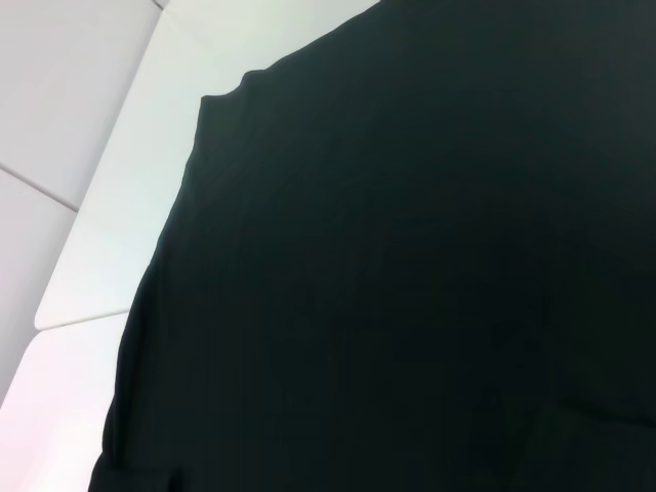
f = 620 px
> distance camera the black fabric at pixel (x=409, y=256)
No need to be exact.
42 cm
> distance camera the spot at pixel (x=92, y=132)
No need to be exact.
91 cm
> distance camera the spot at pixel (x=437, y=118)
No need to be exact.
47 cm
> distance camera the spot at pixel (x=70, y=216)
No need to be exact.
87 cm
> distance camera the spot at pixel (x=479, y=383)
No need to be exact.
34 cm
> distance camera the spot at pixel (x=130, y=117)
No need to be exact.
91 cm
